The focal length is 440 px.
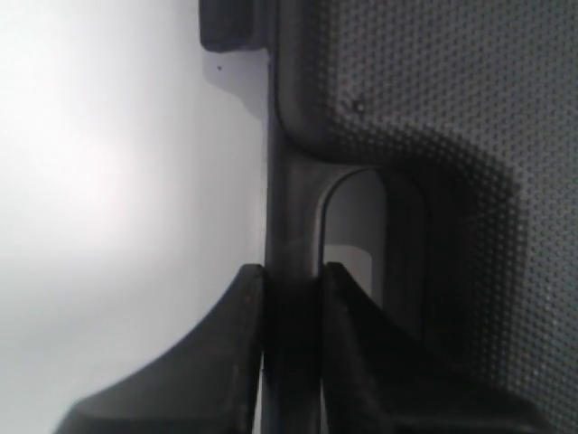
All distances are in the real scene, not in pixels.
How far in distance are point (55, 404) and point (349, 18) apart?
0.152 m

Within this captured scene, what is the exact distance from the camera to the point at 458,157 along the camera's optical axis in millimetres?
99

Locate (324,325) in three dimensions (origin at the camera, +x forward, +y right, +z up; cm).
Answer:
(10.5, 0.9, -3.0)

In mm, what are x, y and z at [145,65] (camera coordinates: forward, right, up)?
(141, -45, 41)

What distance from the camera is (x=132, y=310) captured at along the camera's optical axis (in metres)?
0.149

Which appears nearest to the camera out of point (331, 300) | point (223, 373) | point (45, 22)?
point (223, 373)

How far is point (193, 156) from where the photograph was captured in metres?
0.147

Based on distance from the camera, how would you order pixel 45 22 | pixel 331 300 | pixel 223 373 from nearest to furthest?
pixel 223 373
pixel 331 300
pixel 45 22

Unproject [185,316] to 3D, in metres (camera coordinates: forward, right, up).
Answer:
(0.153, -0.035, -0.041)

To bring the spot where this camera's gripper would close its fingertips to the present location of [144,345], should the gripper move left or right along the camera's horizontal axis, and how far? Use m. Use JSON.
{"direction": "left", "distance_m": 0.050}

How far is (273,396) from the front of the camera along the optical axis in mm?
115

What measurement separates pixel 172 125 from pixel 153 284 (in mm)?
53

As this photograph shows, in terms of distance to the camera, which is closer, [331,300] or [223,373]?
[223,373]

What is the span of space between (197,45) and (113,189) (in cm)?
5.3

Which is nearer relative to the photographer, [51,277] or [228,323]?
[228,323]

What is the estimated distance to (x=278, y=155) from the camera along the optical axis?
0.362ft

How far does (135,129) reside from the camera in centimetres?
14.2

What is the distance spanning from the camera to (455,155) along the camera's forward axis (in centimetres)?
9.9

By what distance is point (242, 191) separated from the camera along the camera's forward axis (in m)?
0.153

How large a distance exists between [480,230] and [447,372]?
0.147ft

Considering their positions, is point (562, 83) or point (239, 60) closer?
point (562, 83)

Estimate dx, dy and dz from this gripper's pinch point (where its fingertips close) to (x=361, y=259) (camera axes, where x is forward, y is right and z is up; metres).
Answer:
(0.041, 0.025, 0.009)

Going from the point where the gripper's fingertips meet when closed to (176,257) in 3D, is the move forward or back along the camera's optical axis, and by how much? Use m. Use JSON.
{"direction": "forward", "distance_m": 0.030}

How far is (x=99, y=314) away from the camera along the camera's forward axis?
0.487ft

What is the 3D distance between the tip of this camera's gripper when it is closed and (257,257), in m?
0.041

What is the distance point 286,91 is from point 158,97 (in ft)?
0.195

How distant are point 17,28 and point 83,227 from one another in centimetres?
6.2
